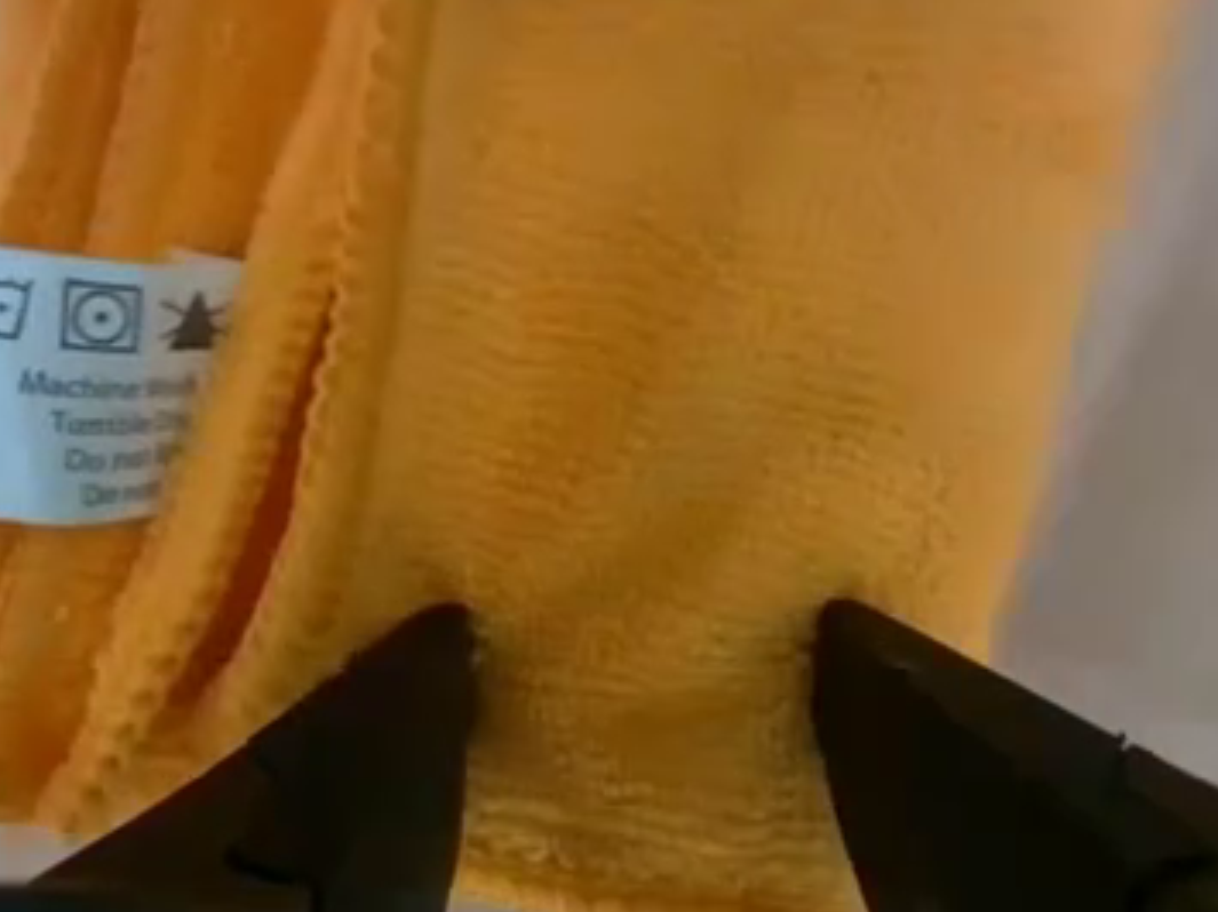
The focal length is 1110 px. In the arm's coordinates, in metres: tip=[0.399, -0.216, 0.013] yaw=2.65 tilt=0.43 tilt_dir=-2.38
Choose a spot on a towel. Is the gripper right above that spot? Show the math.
Towel: pixel (646, 166)
Going straight down, the gripper lands at: (630, 666)
Gap right in the image ≈ 0.001 m
Gap up in the image ≈ 0.049 m
Image right, in the arm's axes = (cos(yaw), sin(yaw)) = (cos(2.65), sin(2.65)) = (-0.882, 0.472)
Image up, in the arm's axes = (-sin(yaw), cos(yaw)) = (-0.472, -0.882)
Move = gap right × image right + gap up × image up = 0.001 × (-0.882, 0.472) + 0.049 × (-0.472, -0.882) = (-0.024, -0.043) m
Target = tip + move = (0.399, -0.216) + (-0.024, -0.043) = (0.375, -0.259) m
Length of the move = √((-0.024)² + (-0.043)²) = 0.049 m
Lined up (within 0.02 m)? 0.049 ≥ 0.02, so no
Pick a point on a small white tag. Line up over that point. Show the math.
Small white tag: pixel (77, 330)
Going straight down, the gripper lands at: (630, 666)
Gap right in the image ≈ -0.051 m
Gap up in the image ≈ 0.031 m
Image right, in the arm's axes = (cos(yaw), sin(yaw)) = (cos(2.65), sin(2.65)) = (-0.882, 0.472)
Image up, in the arm's axes = (-sin(yaw), cos(yaw)) = (-0.472, -0.882)
Move = gap right × image right + gap up × image up = -0.051 × (-0.882, 0.472) + 0.031 × (-0.472, -0.882) = (0.030, -0.051) m
Target = tip + move = (0.399, -0.216) + (0.030, -0.051) = (0.429, -0.267) m
Length of the move = √(0.030² + (-0.051)²) = 0.059 m
Lined up already (within 0.02 m)? 0.059 ≥ 0.02, so no
